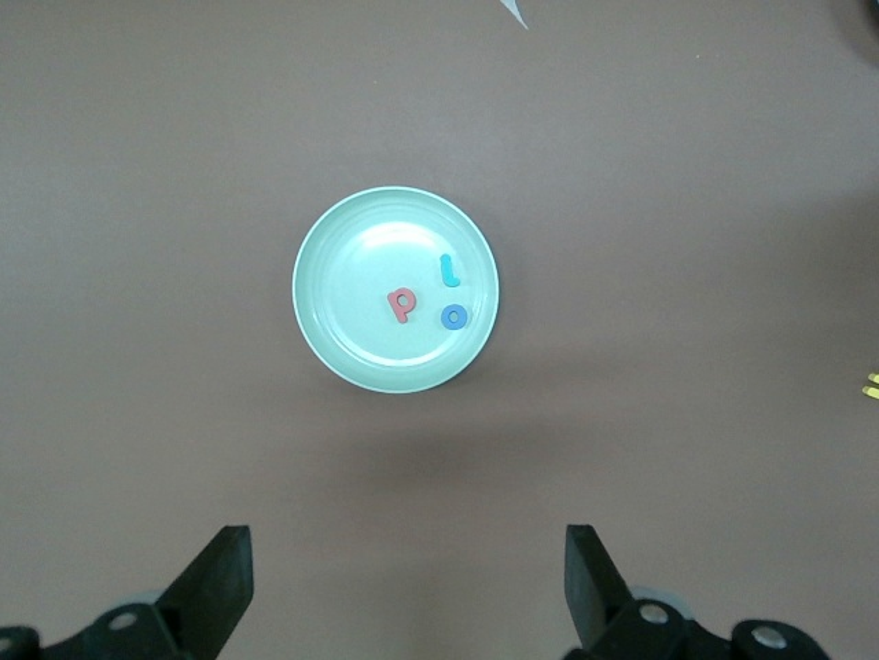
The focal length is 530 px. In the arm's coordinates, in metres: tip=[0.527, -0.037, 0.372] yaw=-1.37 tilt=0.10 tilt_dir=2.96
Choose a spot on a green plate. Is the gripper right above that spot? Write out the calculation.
Green plate: at (394, 274)
Where the gripper would land: (447, 330)
Error right in the image ≈ -0.052 m
Error up in the image ≈ 0.056 m
Image right, in the arm's axes = (cos(yaw), sin(yaw)) = (cos(-1.37), sin(-1.37)) = (0.199, -0.980)
Image up, in the arm's axes = (-sin(yaw), cos(yaw)) = (0.980, 0.199)
Move = error right × image right + error up × image up = -0.052 × (0.199, -0.980) + 0.056 × (0.980, 0.199) = (0.045, 0.062) m
Goal = tip + move = (0.527, -0.037) + (0.045, 0.062) = (0.572, 0.025) m
Length of the move = √(0.045² + 0.062²) = 0.077 m
Lined up (within 0.02 m)? 0.077 ≥ 0.02, so no
